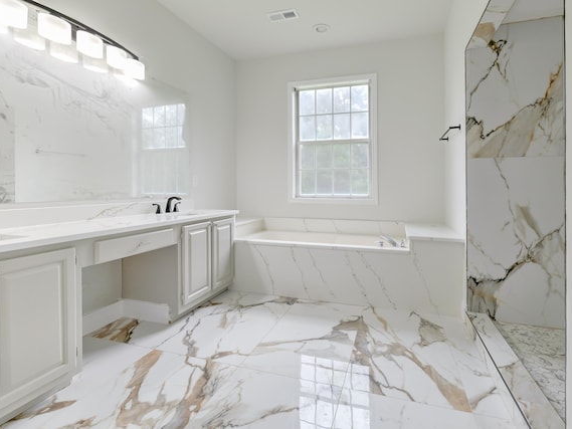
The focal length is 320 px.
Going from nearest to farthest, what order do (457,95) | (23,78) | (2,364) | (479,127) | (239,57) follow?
(2,364) < (23,78) < (479,127) < (457,95) < (239,57)

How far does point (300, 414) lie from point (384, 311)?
4.57ft

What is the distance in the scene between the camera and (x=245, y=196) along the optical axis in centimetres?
415

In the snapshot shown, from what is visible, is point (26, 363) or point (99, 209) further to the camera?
point (99, 209)

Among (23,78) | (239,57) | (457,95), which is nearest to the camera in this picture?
(23,78)

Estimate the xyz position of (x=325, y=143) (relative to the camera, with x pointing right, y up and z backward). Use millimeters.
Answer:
(474, 861, -3868)

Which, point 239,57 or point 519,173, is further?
point 239,57

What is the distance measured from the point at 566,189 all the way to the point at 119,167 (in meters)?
2.53

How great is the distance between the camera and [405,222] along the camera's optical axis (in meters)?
3.54

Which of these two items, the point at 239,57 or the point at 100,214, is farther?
the point at 239,57

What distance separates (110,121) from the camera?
2295 millimetres

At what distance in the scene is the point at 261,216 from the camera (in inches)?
161

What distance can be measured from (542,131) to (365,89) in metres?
2.06

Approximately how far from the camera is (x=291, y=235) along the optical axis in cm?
388

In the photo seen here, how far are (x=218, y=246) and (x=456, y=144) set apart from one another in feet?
7.21

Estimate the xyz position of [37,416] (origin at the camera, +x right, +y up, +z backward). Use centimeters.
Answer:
(-105, -86, -136)

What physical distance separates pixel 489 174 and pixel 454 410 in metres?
1.46

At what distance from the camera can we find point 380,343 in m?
2.02

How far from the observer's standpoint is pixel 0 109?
1.68 m

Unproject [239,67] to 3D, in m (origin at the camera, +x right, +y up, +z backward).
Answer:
(-0.59, 1.87, -4.09)

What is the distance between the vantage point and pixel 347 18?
3075mm

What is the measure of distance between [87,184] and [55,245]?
82cm

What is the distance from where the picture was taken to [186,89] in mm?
3126
